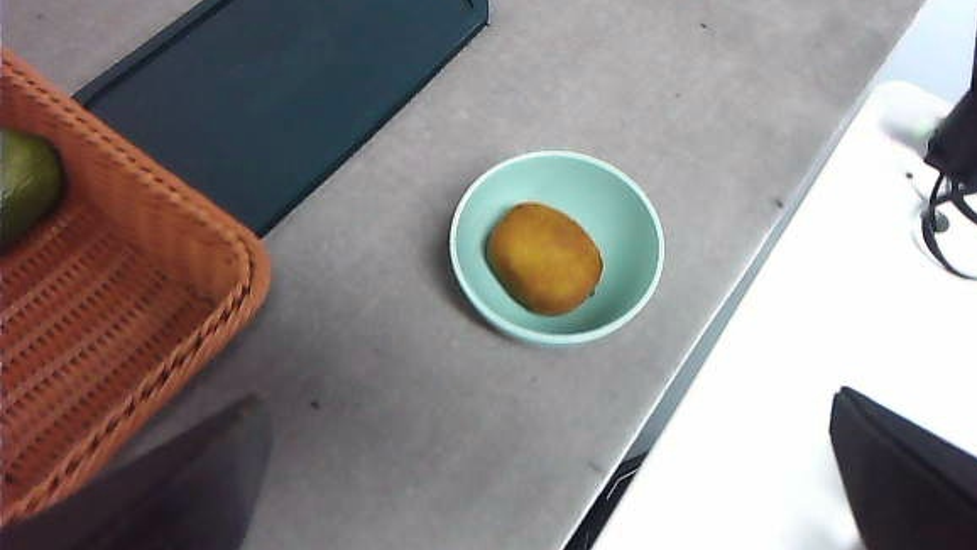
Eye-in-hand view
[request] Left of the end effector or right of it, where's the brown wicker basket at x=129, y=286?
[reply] left
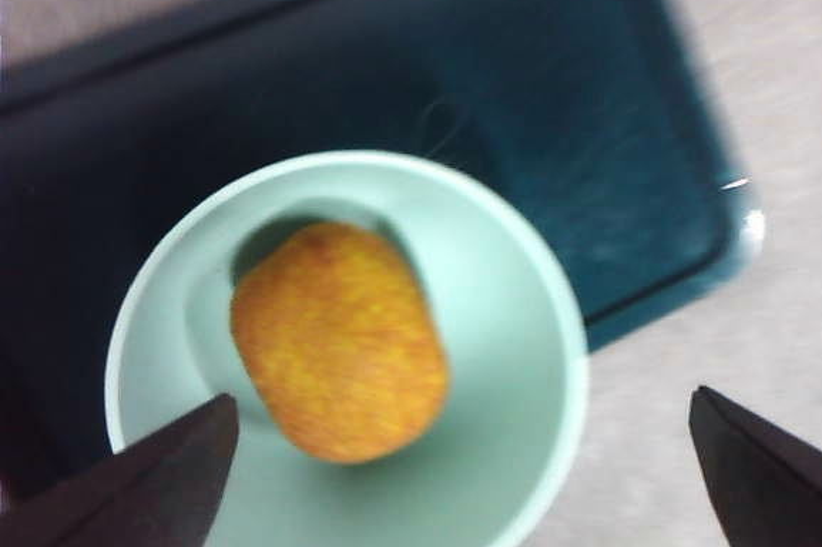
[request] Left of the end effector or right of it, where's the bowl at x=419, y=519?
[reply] left
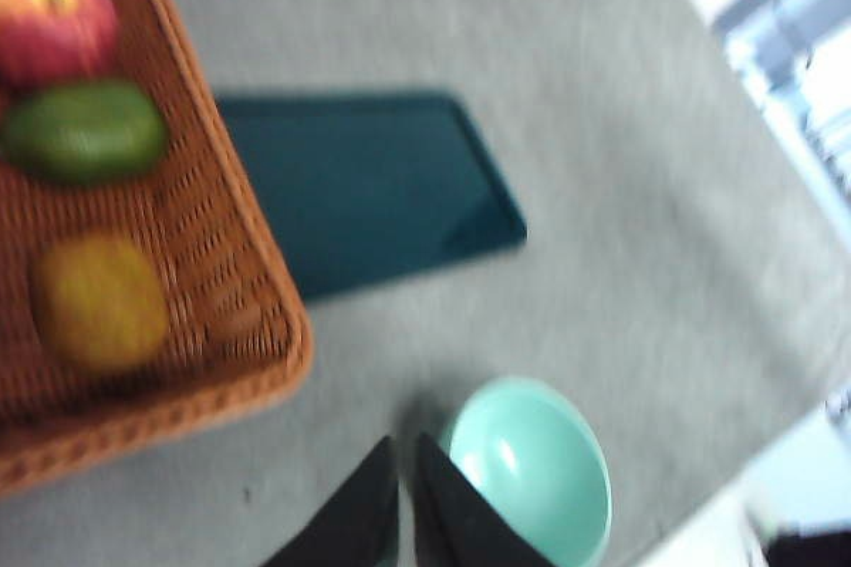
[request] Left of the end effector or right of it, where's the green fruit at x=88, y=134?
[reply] left
